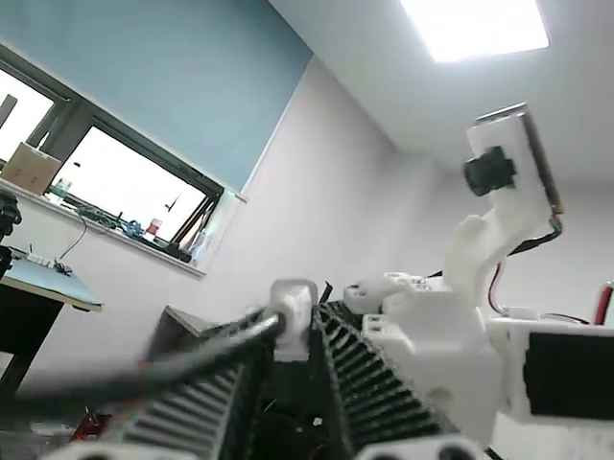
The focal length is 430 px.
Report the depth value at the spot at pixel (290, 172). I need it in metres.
2.79 m
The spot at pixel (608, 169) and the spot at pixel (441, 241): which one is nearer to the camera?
the spot at pixel (608, 169)
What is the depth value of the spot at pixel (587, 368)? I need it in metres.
0.14 m
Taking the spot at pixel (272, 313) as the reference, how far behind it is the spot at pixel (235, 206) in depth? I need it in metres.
2.45 m
